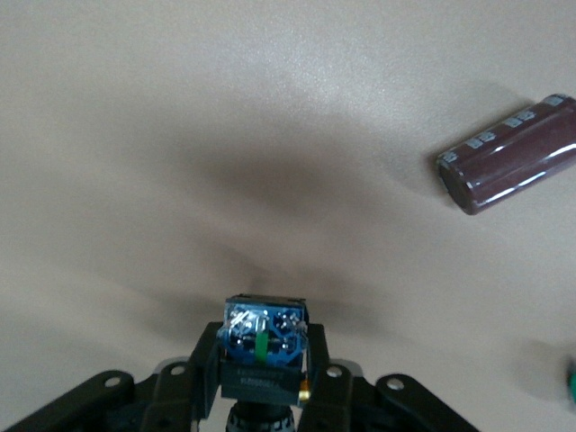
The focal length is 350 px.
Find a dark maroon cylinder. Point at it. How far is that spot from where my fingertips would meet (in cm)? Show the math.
Where the fingertips would meet: at (267, 344), depth ≈ 16.4 cm
Dark maroon cylinder: at (531, 146), depth ≈ 13.4 cm
Ahead = object depth - fingertip depth = 13.4 - 16.4 = -3.0 cm
Right of the fingertips ≈ 10.5 cm
Down from the fingertips ≈ -8.7 cm
Straight-line distance = √(ahead² + right² + down²) = √((-3.0)² + 10.5² + (-8.7)²) = 14.0 cm
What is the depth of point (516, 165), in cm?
13.6
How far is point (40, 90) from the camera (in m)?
0.164
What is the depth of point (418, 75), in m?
0.153
